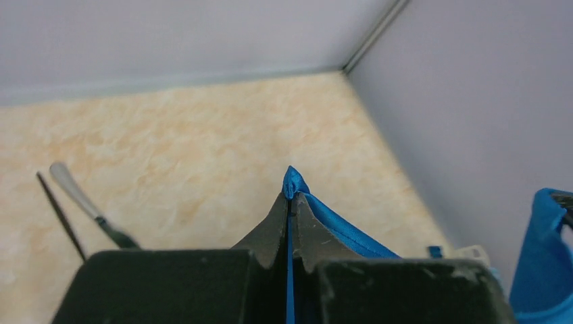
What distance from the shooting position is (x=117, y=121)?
507mm

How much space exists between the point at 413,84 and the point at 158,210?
664 mm

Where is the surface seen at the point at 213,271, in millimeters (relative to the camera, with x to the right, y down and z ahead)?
(-9, 12, 32)

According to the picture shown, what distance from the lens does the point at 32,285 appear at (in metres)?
0.36

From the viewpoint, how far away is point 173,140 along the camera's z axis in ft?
1.76

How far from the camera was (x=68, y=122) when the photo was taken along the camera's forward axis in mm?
473

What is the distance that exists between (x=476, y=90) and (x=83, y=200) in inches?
30.72

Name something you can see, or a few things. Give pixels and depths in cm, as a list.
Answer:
- thin dark fork [61, 215]: 41.0 cm
- pale grey knife [71, 190]: 43.0 cm

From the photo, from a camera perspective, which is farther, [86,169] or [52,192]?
[86,169]

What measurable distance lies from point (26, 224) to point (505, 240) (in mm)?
904

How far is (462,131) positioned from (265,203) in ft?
1.62

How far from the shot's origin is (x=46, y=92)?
48.6cm

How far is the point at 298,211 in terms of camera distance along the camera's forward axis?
0.11 metres

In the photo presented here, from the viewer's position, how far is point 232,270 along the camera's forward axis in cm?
3.2

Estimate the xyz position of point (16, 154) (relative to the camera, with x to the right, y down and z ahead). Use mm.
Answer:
(-402, -10, 422)

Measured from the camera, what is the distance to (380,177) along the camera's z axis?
721 mm

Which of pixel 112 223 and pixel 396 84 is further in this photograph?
pixel 396 84

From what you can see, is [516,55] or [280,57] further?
[280,57]
